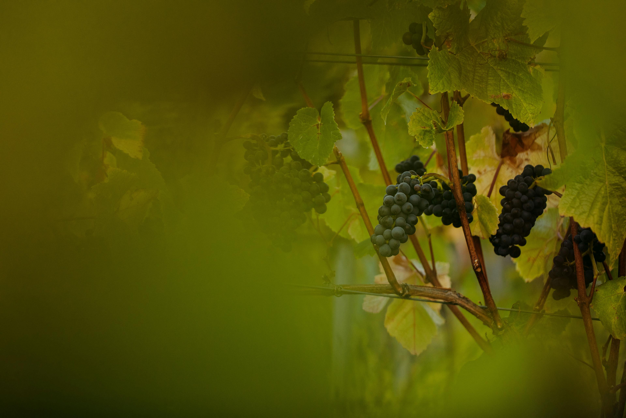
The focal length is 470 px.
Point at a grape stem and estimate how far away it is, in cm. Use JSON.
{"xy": [465, 223], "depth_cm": 44.6}
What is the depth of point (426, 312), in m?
0.64
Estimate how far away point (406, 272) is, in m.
0.67
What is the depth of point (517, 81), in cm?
43.4
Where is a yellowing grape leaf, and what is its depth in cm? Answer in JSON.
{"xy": [509, 164], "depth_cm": 56.7}
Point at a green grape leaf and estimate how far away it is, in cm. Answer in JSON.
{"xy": [541, 245], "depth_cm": 56.9}
